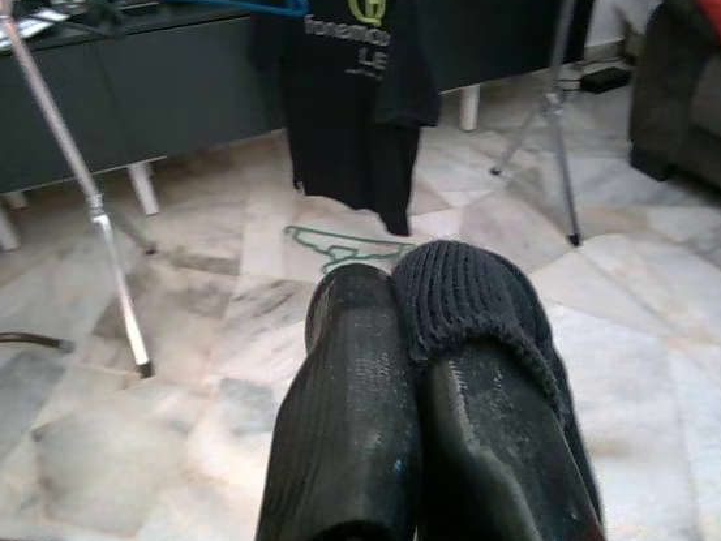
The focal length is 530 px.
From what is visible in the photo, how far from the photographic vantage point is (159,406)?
1.046 m

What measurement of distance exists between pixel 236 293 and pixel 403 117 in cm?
59.1

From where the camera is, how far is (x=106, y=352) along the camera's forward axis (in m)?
1.156

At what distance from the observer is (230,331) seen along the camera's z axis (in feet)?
3.894

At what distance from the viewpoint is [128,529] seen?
87.3cm

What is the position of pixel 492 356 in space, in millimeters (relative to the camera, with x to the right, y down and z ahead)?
(16, 11, 65)

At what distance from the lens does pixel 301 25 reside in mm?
1039

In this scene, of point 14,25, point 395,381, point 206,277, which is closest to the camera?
point 395,381

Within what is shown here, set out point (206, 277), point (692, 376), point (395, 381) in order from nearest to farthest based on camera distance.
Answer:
point (395, 381), point (692, 376), point (206, 277)

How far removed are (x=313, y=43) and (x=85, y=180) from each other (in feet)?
1.726

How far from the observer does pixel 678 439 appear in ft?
3.062

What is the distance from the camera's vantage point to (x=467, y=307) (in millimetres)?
71

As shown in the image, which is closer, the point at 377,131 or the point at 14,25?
the point at 14,25

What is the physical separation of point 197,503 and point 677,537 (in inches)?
30.29

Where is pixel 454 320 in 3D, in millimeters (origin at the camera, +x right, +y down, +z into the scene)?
(12, 6, 68)

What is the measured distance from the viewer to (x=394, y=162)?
1101mm

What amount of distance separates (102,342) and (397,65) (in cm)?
87.1

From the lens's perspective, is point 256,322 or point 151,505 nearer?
point 151,505

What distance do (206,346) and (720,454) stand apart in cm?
99.9

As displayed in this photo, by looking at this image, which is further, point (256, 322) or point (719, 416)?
point (256, 322)

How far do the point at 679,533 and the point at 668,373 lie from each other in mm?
311

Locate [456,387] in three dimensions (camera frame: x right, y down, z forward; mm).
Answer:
(11, 14, 61)

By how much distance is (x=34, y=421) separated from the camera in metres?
1.032
